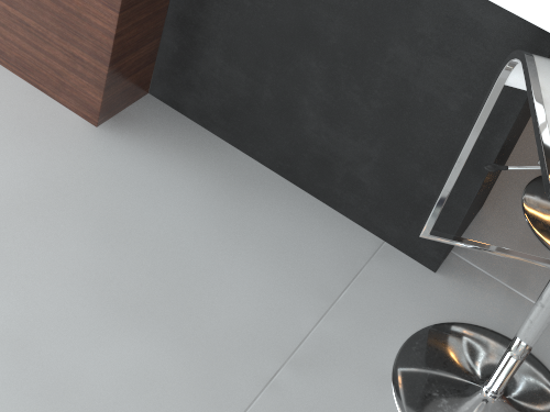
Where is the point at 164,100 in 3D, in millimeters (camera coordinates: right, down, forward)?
(-245, -235, 2153)

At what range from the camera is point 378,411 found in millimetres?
1715

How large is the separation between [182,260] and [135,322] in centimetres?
17

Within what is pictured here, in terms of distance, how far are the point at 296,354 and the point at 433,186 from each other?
42 centimetres

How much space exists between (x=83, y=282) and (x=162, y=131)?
46cm

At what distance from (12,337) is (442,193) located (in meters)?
0.76

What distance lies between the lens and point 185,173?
2013 mm

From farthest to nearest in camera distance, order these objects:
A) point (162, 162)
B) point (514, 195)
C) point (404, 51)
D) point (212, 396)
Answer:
1. point (514, 195)
2. point (162, 162)
3. point (404, 51)
4. point (212, 396)

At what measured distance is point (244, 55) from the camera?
197 cm

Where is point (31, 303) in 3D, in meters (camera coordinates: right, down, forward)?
(-0.41, 0.16, 1.69)

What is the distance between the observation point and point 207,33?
1.99 metres

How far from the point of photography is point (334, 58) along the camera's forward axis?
1855 mm

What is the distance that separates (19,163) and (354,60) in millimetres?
682

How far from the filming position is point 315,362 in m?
1.75

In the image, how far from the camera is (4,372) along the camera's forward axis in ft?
5.19

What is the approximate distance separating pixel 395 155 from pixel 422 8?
32cm

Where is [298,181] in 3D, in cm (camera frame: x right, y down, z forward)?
(5, -5, 206)

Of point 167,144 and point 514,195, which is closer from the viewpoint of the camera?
point 167,144

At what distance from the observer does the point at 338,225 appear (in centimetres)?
202

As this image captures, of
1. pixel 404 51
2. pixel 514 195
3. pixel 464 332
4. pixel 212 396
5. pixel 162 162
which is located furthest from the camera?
pixel 514 195

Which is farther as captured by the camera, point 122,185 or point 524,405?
point 122,185

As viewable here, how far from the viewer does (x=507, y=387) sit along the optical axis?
179cm

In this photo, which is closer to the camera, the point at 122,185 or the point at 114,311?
the point at 114,311
